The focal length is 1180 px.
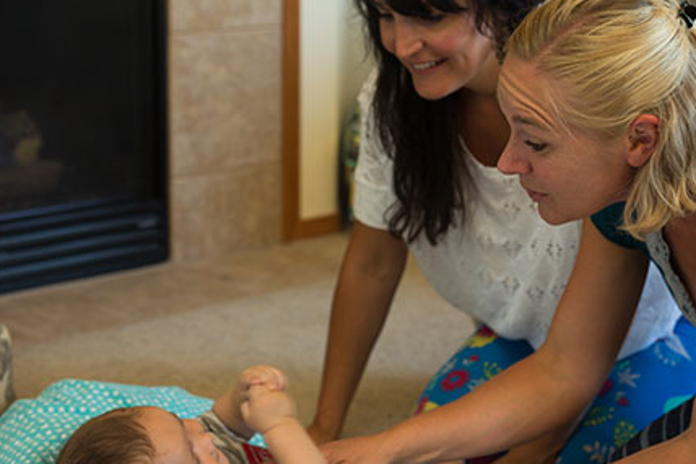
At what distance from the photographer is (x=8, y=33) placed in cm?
274

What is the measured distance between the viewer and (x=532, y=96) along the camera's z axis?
115 centimetres

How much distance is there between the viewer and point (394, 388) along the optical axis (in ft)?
7.46

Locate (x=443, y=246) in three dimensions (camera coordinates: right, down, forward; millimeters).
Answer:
(148, 23, 1832)

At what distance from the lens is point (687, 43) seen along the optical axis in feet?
3.65

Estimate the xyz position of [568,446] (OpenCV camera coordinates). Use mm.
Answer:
(321, 312, 1709)

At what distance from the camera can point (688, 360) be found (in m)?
1.79

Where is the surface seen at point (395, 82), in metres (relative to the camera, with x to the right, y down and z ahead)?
(0.07, -0.22, 1.71)

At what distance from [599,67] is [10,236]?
2.00 metres

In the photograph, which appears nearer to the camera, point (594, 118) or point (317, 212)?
point (594, 118)

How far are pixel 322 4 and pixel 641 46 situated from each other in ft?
6.80

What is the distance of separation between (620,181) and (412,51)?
1.56ft

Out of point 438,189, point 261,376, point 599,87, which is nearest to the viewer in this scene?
point 599,87

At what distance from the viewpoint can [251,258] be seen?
122 inches

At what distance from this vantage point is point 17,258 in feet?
9.21

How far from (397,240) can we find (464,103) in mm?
248

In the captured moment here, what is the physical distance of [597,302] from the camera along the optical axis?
4.63ft

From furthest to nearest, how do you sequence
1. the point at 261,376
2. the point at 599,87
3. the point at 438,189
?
the point at 438,189 → the point at 261,376 → the point at 599,87

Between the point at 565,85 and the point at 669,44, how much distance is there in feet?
0.34

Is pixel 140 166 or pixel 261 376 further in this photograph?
pixel 140 166

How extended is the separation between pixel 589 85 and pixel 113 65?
77.9 inches

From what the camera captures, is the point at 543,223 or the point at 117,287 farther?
the point at 117,287

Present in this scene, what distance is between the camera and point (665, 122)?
3.60 feet
